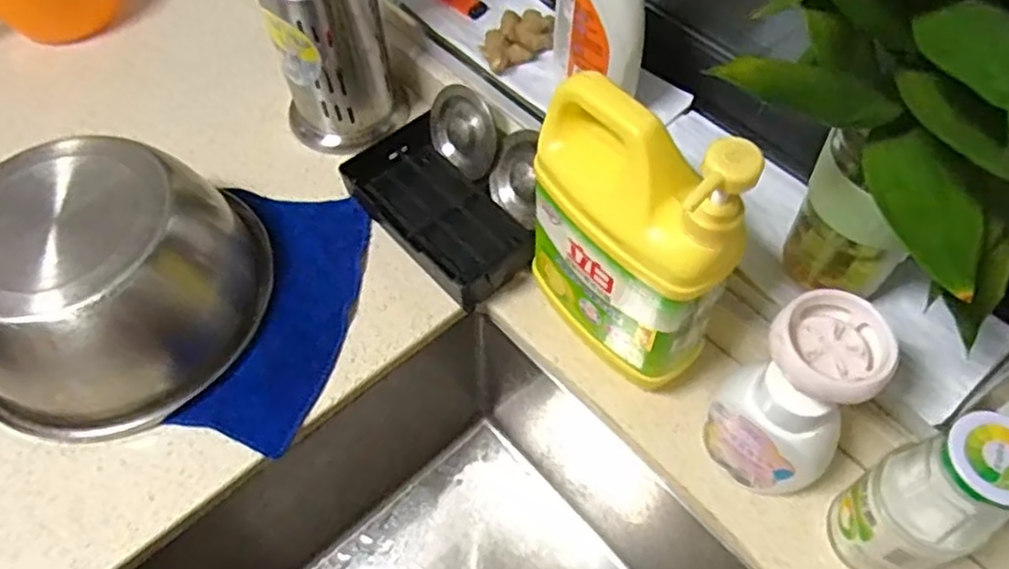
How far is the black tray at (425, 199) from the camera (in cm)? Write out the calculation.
Endpoints: (379, 141), (503, 285)
True size ≈ 17.0 cm
Apparent size = √((503 - 379)² + (285 - 141)²) = 190 px
Focal length ≈ 720 px
Depth = focal length · true size / apparent size = 720 · 17.0 / 190 = 64.4 cm
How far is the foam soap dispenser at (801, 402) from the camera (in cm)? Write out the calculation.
Endpoints: (867, 300), (736, 482)
True size ≈ 14.4 cm
Apparent size = √((867 - 736)² + (482 - 300)²) = 224 px
Depth = focal length · true size / apparent size = 720 · 14.4 / 224 = 46.3 cm
